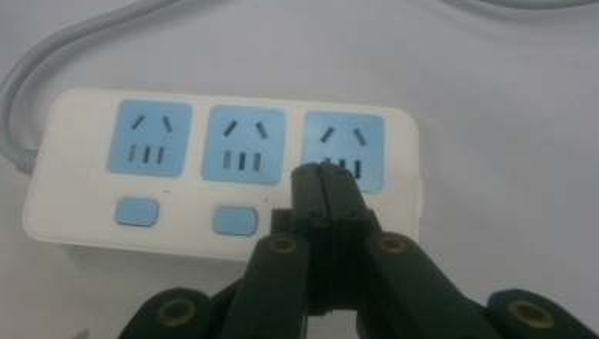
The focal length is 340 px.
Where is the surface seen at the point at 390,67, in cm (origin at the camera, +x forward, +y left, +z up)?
(18.5, -5.0, 5.6)

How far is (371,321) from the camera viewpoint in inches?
2.75

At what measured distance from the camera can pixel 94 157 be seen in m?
0.143

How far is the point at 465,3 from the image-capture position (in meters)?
0.193

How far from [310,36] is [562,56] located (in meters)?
0.138

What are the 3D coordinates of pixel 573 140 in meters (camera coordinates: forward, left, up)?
(0.175, -0.141, 0.015)

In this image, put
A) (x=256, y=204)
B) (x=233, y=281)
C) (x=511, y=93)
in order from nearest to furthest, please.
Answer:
(x=256, y=204) < (x=233, y=281) < (x=511, y=93)

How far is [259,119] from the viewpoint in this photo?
146mm

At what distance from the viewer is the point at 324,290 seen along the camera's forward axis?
8.0 cm

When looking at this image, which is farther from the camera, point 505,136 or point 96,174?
point 505,136

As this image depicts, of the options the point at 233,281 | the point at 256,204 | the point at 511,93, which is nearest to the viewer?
the point at 256,204

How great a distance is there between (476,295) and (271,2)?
18.8 cm

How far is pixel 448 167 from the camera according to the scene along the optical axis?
0.172 meters

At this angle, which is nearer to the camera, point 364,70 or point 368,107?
point 368,107

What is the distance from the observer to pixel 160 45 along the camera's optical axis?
18.8 cm

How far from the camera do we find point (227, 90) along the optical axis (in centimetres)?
18.2

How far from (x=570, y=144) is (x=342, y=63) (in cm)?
12.4

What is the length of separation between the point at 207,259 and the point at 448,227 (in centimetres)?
11.9

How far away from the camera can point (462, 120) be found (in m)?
0.178

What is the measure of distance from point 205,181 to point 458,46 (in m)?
0.154

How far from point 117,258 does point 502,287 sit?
185mm

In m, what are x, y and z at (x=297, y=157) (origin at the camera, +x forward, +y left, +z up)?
(0.142, 0.001, 0.005)

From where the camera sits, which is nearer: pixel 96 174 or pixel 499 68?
pixel 96 174
